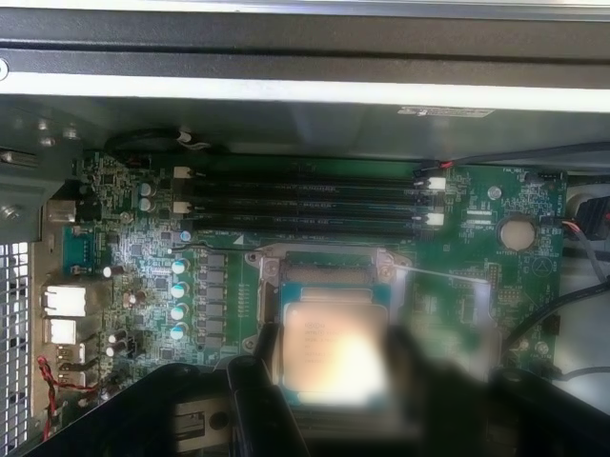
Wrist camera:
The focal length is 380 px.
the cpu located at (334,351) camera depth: 14.0 cm
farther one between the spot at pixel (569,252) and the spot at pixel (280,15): The spot at pixel (569,252)
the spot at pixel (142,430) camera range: 8.3 cm
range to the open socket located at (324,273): 22.9 cm
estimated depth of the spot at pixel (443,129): 15.0 cm
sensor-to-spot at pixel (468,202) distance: 22.9 cm
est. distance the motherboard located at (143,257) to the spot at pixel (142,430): 17.2 cm
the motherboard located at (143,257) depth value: 23.9 cm
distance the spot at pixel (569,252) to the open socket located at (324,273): 16.3 cm
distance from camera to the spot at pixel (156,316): 24.0 cm
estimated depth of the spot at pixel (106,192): 23.8 cm
